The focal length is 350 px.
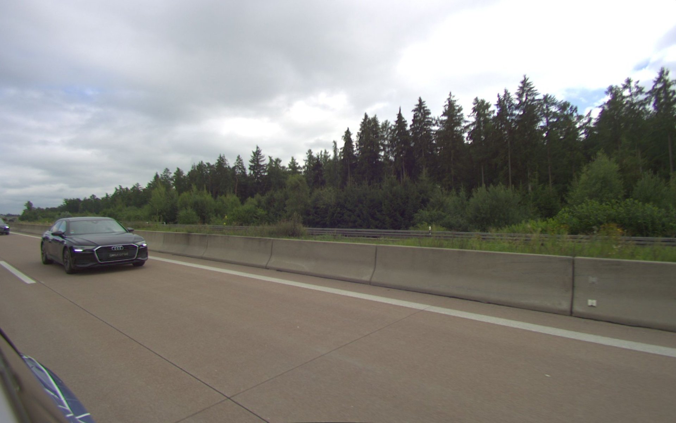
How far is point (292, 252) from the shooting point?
915 centimetres

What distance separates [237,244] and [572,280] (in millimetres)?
8574

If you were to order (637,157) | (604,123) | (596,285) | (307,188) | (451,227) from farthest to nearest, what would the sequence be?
1. (604,123)
2. (307,188)
3. (451,227)
4. (637,157)
5. (596,285)

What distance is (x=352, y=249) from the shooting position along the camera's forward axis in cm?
786

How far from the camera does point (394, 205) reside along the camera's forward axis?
46.7m

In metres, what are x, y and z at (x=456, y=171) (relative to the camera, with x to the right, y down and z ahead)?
(26.02, -8.00, 74.15)

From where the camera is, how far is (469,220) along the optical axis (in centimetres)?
4505

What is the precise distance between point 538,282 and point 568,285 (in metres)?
0.38

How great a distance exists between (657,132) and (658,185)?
45035mm

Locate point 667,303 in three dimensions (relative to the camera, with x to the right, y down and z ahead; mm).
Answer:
(4220, 1139, 4433)

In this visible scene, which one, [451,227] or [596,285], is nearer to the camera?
[596,285]

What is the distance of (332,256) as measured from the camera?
26.8 ft

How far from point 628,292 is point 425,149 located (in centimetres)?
7560

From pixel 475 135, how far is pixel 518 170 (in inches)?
463

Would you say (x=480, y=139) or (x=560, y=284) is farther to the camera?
(x=480, y=139)

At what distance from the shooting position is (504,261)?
5734 millimetres

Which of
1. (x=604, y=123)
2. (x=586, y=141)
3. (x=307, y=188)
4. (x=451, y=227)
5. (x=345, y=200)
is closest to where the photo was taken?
(x=451, y=227)

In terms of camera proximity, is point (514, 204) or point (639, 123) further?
point (639, 123)

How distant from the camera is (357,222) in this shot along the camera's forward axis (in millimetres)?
49877

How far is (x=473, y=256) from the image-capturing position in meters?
6.11

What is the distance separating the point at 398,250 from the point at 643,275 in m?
3.69

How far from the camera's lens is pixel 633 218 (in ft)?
71.2

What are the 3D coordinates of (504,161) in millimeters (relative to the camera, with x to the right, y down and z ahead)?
(35890, -9854, 73429)
